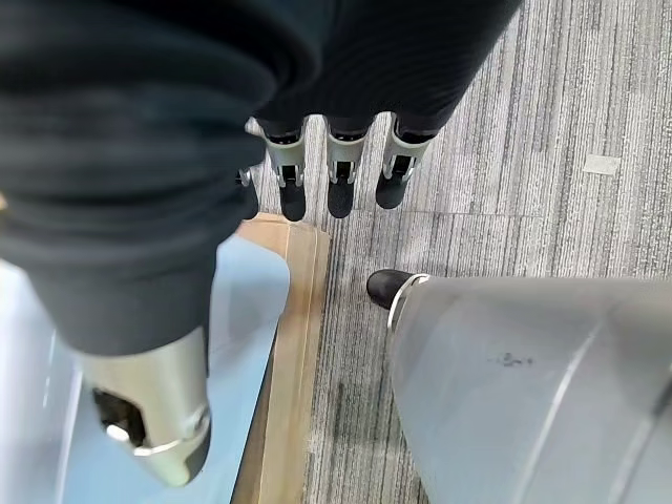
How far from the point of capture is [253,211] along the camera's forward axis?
0.259ft

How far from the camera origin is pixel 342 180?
6.69 inches

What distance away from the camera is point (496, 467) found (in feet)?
0.354

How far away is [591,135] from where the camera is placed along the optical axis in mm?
539

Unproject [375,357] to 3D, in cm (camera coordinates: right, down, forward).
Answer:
(9.6, 15.5, 57.3)

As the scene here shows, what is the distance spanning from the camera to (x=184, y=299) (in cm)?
6.0

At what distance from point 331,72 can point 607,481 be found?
11.4 cm

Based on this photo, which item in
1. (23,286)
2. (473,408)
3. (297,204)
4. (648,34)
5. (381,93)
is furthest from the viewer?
(648,34)

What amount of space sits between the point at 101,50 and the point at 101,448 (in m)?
0.153

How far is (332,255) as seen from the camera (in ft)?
1.907

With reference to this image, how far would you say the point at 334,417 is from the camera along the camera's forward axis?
58.6 cm

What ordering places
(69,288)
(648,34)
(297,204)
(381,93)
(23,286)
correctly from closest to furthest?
(69,288)
(381,93)
(23,286)
(297,204)
(648,34)

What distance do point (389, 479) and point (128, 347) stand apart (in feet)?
2.116

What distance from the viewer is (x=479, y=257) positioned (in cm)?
56.0

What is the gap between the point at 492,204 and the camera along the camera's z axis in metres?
0.557

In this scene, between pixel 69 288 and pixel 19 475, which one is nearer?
pixel 69 288

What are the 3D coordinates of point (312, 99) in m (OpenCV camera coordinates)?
(-0.002, -0.041, 0.080)

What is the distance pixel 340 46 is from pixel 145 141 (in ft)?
0.132

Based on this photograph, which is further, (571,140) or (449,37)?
(571,140)

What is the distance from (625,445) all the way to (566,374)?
0.024 meters

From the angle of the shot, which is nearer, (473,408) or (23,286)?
(23,286)

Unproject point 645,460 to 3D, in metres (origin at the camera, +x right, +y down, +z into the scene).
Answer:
(0.074, 0.044, 0.074)
